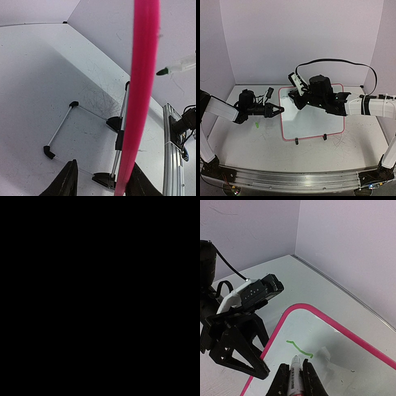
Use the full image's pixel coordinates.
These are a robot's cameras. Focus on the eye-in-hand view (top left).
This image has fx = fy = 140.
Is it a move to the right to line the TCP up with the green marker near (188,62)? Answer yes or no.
Yes
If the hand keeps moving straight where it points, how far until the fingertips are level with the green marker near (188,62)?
Around 9 millimetres forward.
